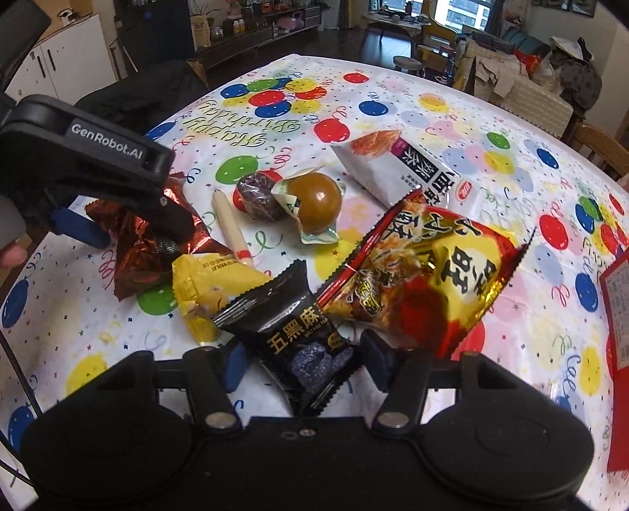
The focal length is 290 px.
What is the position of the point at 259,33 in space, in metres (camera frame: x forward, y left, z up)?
(2.203, 0.490, 2.342)

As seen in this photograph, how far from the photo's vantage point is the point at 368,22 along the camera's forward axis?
229.8 centimetres

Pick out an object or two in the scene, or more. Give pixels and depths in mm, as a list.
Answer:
- white pouch (397, 168): 206 mm
- foil sweet (258, 196): 195 mm
- red-and-yellow bag (424, 275): 132 mm
- yellow pack (208, 282): 142 mm
- black packet (294, 334): 124 mm
- brown ball (318, 202): 186 mm

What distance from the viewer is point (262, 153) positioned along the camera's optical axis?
0.862 ft

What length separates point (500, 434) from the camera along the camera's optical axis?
0.045 metres

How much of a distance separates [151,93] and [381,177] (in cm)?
44.0

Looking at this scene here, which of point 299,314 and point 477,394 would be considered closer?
point 477,394

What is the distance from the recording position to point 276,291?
12.7 centimetres

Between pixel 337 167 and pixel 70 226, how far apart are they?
22.7 centimetres

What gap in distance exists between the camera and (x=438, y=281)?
0.126m

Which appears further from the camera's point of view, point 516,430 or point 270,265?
point 270,265

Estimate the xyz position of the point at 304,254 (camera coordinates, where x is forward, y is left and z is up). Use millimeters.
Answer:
(200, 3, 10)

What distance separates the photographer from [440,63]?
2.016 meters

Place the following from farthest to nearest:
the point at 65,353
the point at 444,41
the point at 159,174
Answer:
the point at 444,41 → the point at 65,353 → the point at 159,174

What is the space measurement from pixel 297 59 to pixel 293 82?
11.8 cm

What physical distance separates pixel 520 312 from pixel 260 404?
190 millimetres

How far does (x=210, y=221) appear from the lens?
8.49 inches

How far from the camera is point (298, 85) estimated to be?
36.0cm
